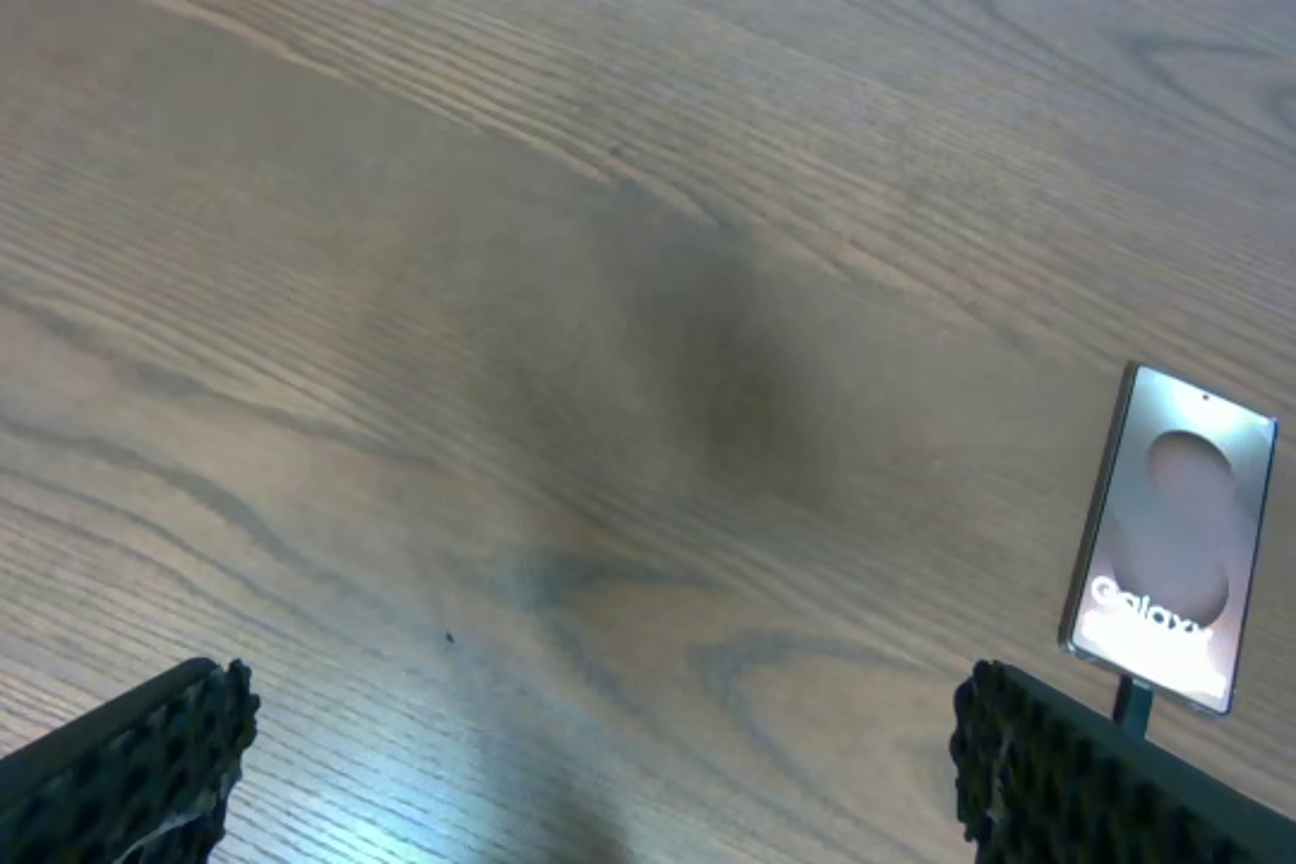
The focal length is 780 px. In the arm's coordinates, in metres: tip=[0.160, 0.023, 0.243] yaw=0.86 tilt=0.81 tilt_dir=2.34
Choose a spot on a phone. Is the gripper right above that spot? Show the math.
Phone: at (1155, 615)
Going straight down, the gripper lands at: (541, 715)
Gap right in the image: about 0.292 m
Gap up in the image: about 0.047 m
Image right, in the arm's axes = (cos(yaw), sin(yaw)) = (cos(0.86), sin(0.86)) = (0.652, 0.758)
Image up, in the arm's axes = (-sin(yaw), cos(yaw)) = (-0.758, 0.652)
Move = gap right * image right + gap up * image up = 0.292 * (0.652, 0.758) + 0.047 * (-0.758, 0.652) = (0.155, 0.252) m
Target = tip + move = (0.160, 0.023) + (0.155, 0.252) = (0.315, 0.275) m
Length of the move = sqrt(0.155^2 + 0.252^2) = 0.296 m
Lined up (within 0.02 m)? 0.296 >= 0.02, so no
